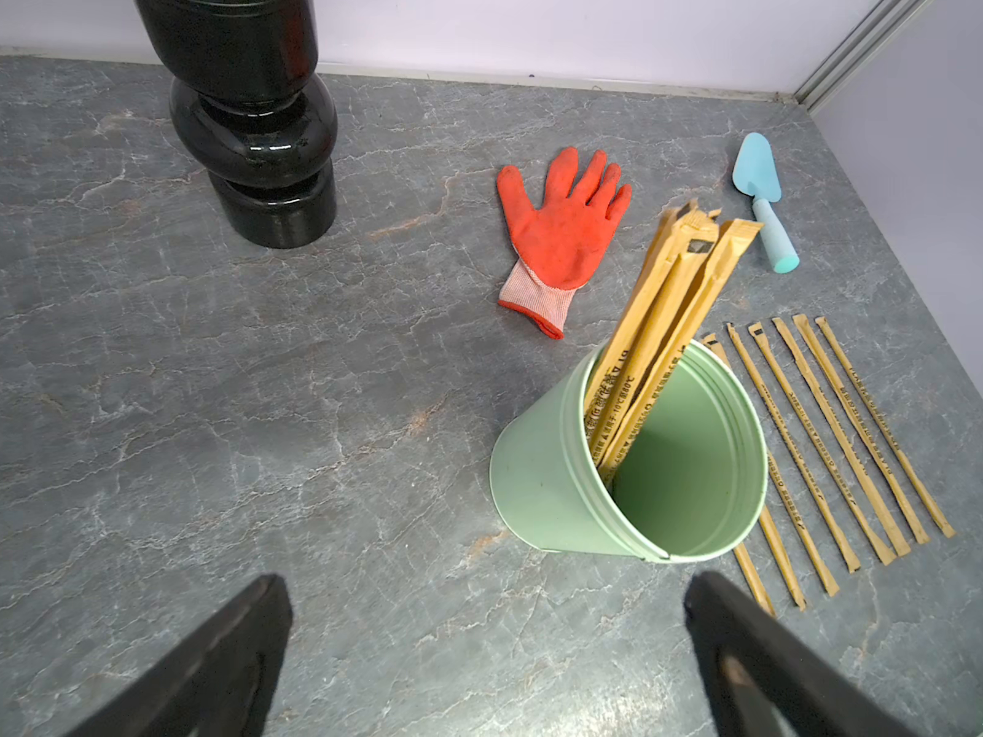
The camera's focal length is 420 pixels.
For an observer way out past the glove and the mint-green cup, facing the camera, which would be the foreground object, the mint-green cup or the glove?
The glove
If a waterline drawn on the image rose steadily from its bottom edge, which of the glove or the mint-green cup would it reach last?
The glove
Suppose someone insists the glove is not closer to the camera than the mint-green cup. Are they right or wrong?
Right
